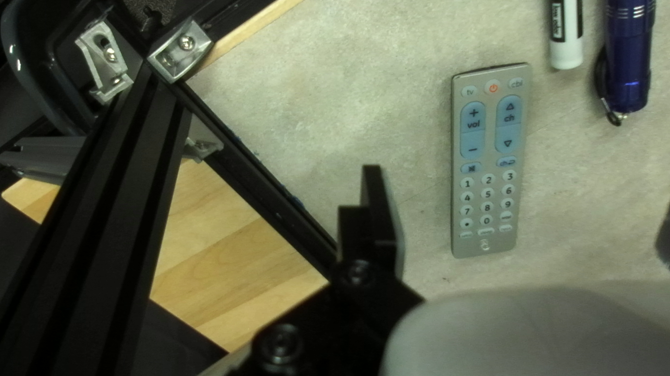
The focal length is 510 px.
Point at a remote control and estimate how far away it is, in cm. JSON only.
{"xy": [489, 89], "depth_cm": 30.8}
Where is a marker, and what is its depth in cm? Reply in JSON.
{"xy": [571, 48], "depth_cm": 29.8}
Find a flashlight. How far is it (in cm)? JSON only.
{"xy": [622, 65], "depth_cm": 30.6}
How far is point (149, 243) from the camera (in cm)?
20.5
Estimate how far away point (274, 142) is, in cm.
33.8
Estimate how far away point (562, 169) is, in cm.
37.8
